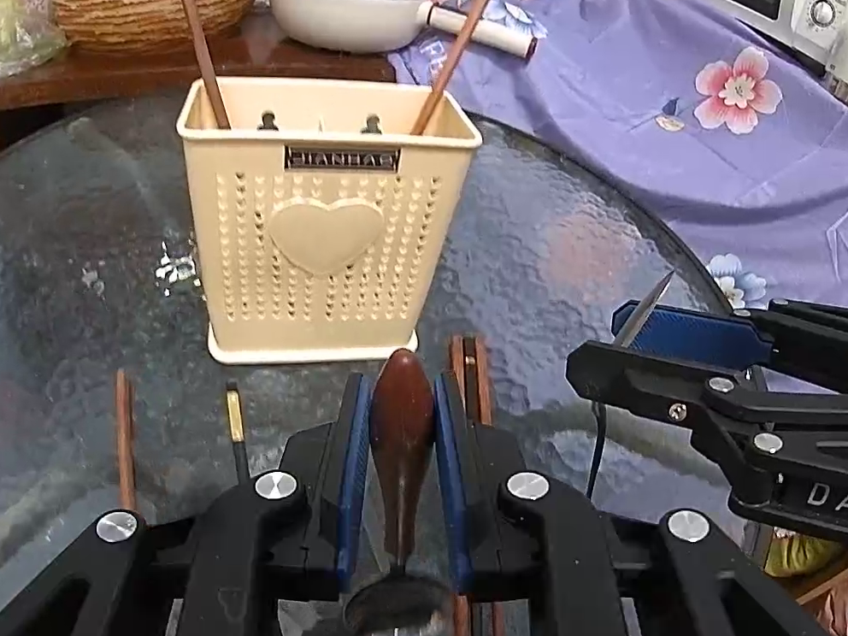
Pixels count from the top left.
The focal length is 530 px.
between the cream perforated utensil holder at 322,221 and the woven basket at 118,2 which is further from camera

woven basket

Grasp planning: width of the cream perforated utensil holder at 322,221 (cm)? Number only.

12.9

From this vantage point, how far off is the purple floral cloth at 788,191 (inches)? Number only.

23.4

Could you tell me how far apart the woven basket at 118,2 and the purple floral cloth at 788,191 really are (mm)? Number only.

996

